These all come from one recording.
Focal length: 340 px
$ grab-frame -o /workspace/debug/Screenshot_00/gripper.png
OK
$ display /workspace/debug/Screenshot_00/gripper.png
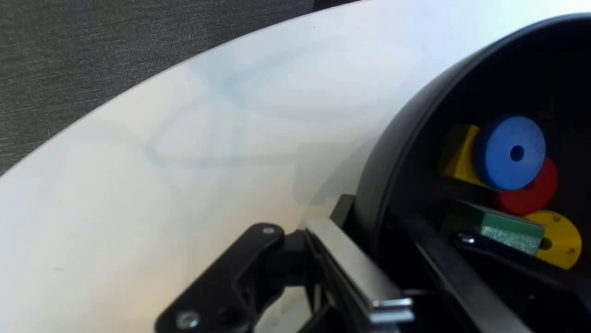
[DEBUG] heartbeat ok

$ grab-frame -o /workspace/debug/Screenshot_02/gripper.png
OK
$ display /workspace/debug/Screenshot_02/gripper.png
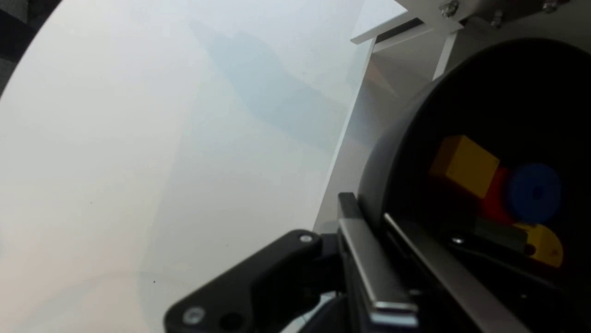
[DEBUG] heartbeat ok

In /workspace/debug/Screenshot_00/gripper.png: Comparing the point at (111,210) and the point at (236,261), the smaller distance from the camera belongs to the point at (236,261).
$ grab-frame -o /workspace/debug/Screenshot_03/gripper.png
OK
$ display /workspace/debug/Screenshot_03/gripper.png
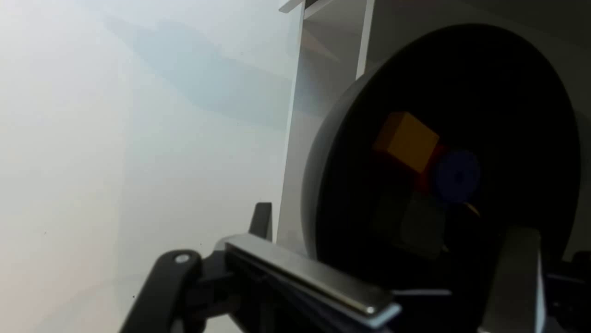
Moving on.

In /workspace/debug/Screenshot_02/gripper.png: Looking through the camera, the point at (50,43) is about 0.30 meters away.
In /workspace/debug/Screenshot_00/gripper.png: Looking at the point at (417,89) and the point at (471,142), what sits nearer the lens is the point at (471,142).
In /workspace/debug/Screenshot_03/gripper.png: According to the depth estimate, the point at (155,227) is 0.35 meters from the camera.
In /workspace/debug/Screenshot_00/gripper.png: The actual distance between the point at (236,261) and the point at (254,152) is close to 0.10 meters.
